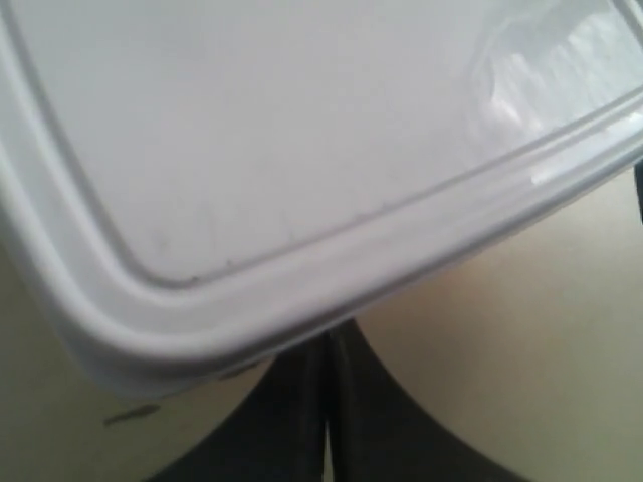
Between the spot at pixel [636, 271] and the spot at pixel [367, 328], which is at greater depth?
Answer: the spot at pixel [636, 271]
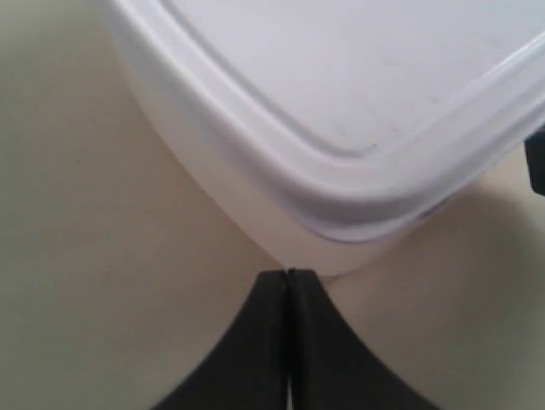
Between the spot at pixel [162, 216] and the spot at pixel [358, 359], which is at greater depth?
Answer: the spot at pixel [162, 216]
